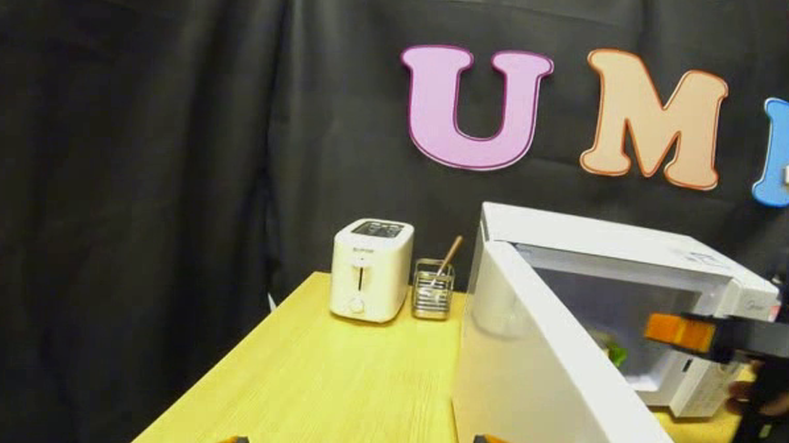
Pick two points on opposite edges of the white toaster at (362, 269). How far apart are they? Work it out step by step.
Physical size ≈ 12.9 cm
Edges: (332, 265), (407, 276)
Apparent size = sqrt((407 - 332)^2 + (276 - 265)^2) = 76 px
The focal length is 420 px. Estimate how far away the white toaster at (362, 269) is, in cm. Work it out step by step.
Distance = focal length * physical size / apparent size = 420 * 12.9 / 76 = 71.3 cm
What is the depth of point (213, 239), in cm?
79.6
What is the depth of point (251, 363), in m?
0.551
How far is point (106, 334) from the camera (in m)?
0.577
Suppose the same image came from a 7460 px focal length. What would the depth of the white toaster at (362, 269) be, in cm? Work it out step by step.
Distance = focal length * physical size / apparent size = 7460 * 12.9 / 76 = 1266.2 cm
